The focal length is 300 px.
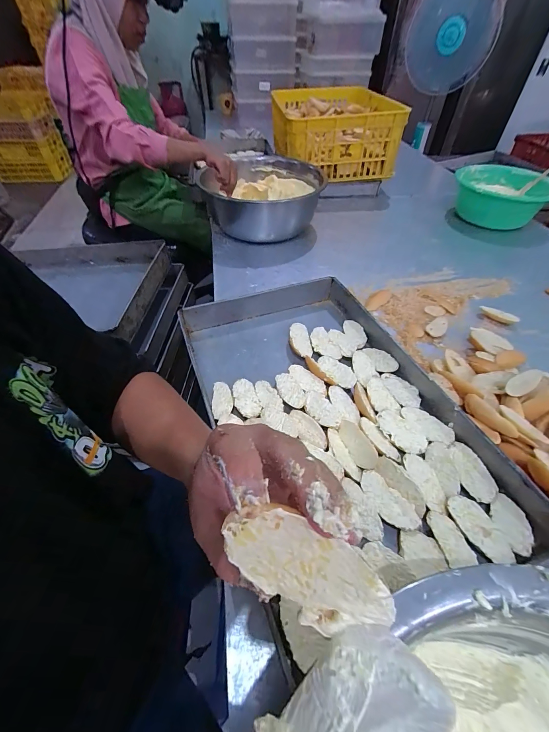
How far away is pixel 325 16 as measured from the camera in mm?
1516

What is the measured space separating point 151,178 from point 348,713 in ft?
4.181

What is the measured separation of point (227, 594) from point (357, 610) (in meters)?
0.293

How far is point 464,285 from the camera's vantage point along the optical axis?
2.515 feet

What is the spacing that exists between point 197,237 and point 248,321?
68.5 centimetres

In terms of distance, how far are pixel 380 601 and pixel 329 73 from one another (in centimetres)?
227.9

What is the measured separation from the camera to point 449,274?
2.669 feet

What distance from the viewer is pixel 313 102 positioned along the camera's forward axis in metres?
1.313

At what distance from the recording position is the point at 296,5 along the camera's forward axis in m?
1.624

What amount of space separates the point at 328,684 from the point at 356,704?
1.3 cm

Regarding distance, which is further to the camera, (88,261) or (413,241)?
(413,241)

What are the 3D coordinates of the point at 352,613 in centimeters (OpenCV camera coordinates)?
(3.6, 11.5, 13.0)

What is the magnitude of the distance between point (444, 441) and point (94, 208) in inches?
54.15

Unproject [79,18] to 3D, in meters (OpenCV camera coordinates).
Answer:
(-0.529, -0.942, 0.887)

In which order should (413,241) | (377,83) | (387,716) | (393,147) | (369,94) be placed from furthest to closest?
1. (377,83)
2. (369,94)
3. (393,147)
4. (413,241)
5. (387,716)

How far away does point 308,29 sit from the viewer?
64.08 inches

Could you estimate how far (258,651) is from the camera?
0.314m

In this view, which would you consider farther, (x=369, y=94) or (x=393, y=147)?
(x=369, y=94)

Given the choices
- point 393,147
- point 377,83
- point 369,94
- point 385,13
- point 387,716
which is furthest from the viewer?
point 377,83

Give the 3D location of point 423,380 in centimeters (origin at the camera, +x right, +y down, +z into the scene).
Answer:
(25.5, 2.8, 50.3)

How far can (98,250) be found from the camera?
83.9 centimetres

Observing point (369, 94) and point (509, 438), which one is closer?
point (509, 438)

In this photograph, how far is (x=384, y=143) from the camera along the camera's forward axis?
1071 millimetres
